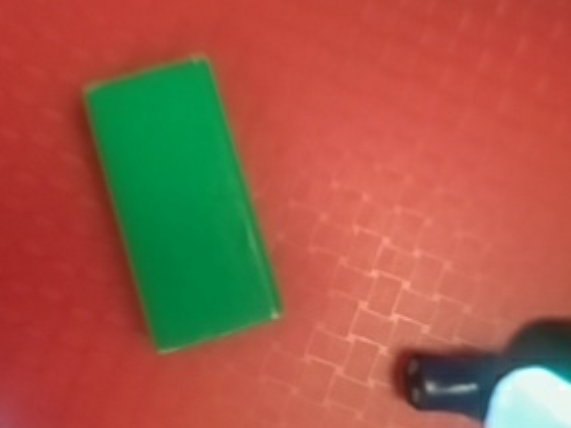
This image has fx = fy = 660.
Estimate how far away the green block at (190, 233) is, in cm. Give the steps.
Actual span ≈ 5.9 cm
Endpoints: (143, 72), (220, 335)
Span in the image = √((220 − 143)² + (335 − 72)²) = 274 px
Depth = focal length × actual span ÷ span in the image = 660 × 5.9 ÷ 274 = 14.2 cm
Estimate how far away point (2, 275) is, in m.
0.150
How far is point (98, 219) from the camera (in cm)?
15.3
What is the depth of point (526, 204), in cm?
16.3
